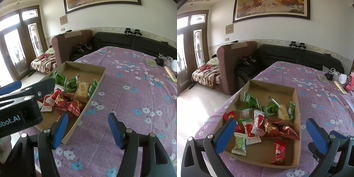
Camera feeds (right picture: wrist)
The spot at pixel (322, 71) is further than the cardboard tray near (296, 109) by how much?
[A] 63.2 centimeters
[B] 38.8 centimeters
B
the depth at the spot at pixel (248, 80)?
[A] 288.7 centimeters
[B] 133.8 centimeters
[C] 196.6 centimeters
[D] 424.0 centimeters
B
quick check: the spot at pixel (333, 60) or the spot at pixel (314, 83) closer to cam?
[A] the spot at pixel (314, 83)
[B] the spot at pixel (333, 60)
A
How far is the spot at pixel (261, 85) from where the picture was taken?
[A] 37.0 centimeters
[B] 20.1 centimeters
A
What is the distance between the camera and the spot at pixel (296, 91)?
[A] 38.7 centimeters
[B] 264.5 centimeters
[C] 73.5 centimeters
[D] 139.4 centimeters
A
